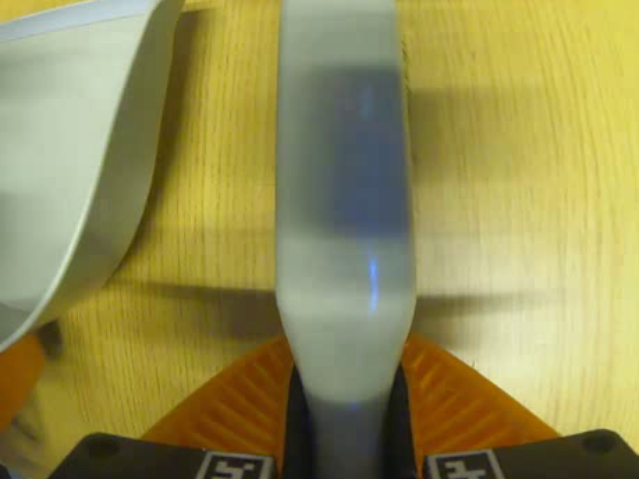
Of the spot at pixel 377,373 and the spot at pixel 430,467, the one in front from the camera's view is the spot at pixel 430,467.
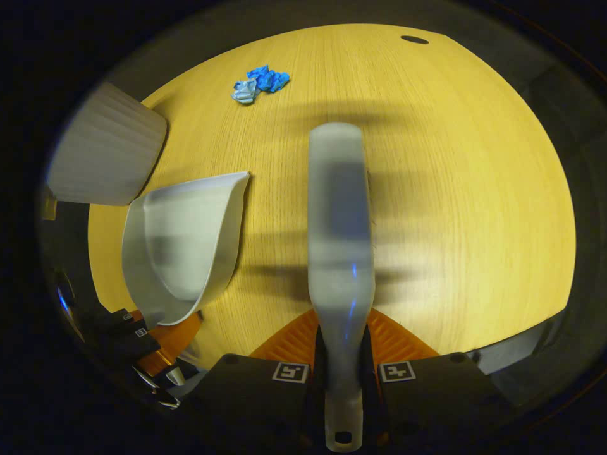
Of the spot at pixel 351,368 and the spot at pixel 205,139, the one in front from the camera's view is the spot at pixel 351,368.
